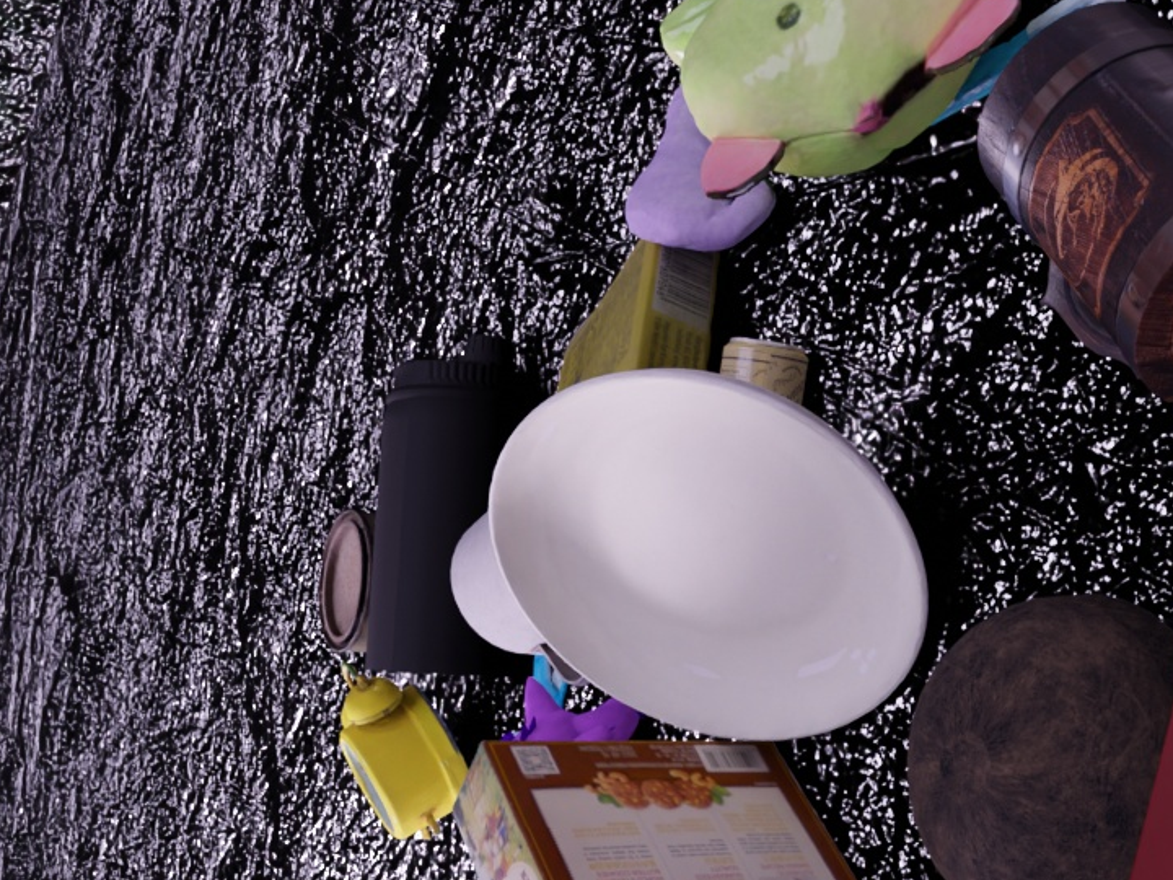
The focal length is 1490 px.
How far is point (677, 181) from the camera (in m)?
0.68
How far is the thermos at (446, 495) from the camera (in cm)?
87.5
